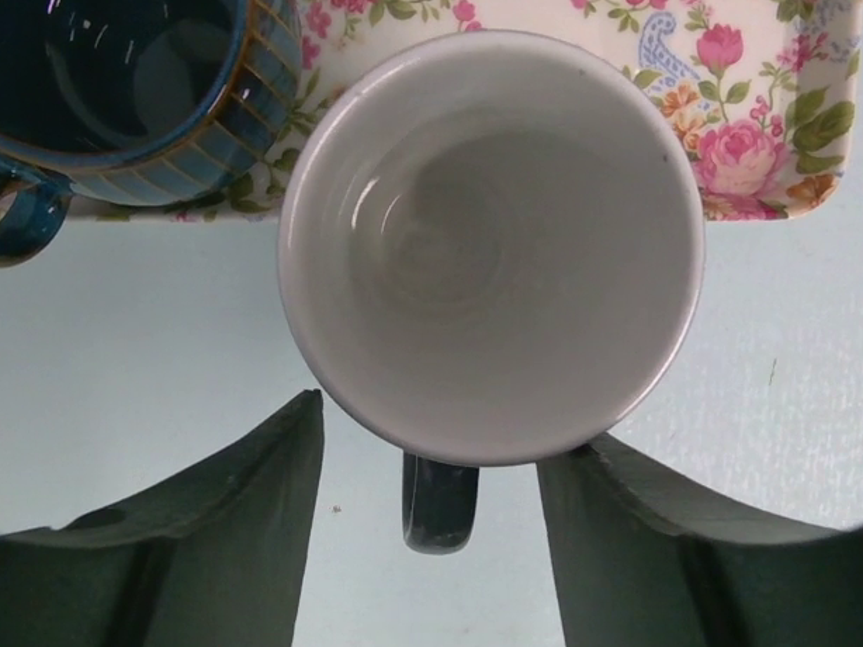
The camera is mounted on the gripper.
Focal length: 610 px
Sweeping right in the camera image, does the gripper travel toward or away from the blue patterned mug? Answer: Away from
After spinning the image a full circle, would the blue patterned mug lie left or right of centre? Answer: Left
